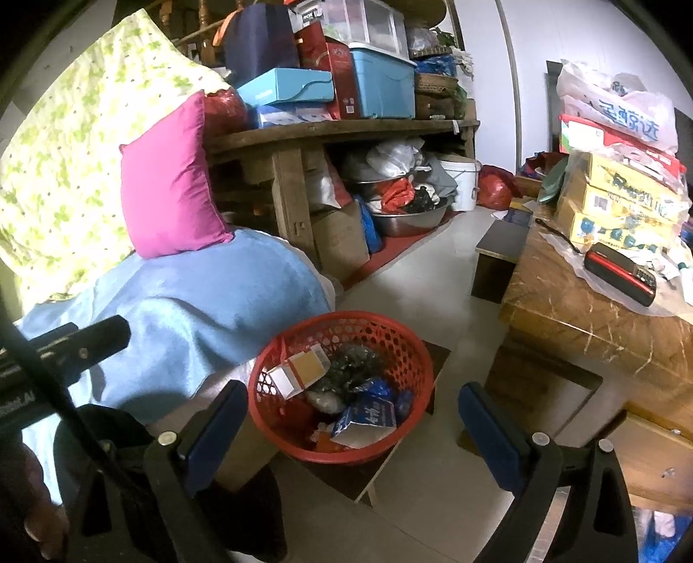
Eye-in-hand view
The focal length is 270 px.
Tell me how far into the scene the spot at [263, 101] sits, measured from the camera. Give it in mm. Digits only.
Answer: 563
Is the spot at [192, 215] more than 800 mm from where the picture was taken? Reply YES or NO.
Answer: NO
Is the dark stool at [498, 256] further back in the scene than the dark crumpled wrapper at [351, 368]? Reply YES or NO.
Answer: YES
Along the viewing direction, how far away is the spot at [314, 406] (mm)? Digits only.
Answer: 333
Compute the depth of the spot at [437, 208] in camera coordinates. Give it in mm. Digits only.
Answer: 1325
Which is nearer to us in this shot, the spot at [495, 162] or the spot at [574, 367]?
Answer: spot at [574, 367]
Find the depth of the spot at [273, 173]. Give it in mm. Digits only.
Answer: 663
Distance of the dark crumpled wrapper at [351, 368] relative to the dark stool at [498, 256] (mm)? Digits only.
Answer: 698
